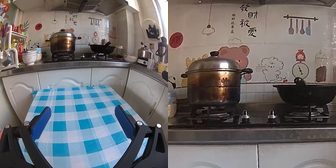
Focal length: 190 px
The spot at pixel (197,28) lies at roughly 1183 mm from the camera.
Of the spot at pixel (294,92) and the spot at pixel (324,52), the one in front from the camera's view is the spot at pixel (294,92).
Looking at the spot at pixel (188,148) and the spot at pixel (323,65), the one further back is the spot at pixel (323,65).
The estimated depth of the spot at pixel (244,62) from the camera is 1158 mm.
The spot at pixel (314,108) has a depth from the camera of 813 mm.
